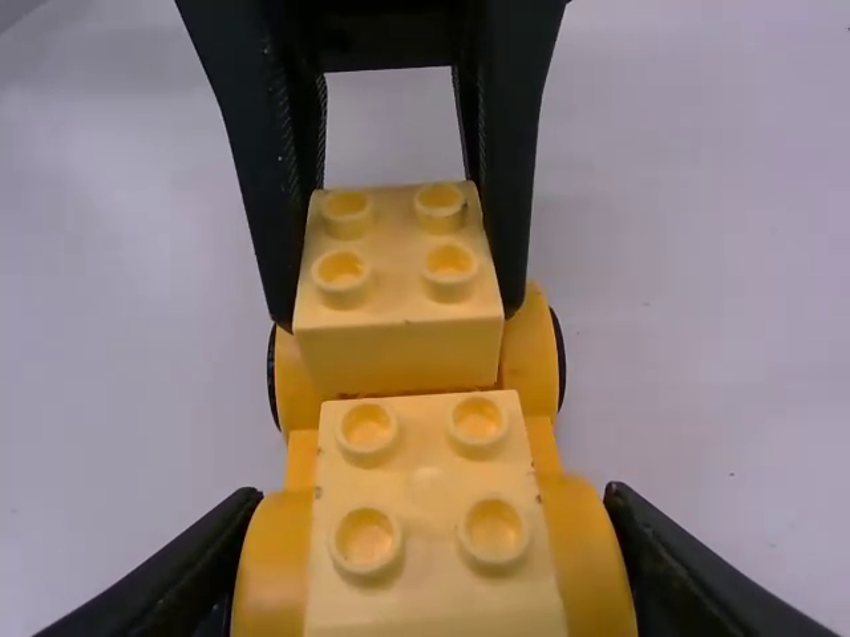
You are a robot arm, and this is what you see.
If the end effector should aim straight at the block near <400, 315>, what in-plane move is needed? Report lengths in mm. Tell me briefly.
5mm left and 38mm up in the gripper's own frame.
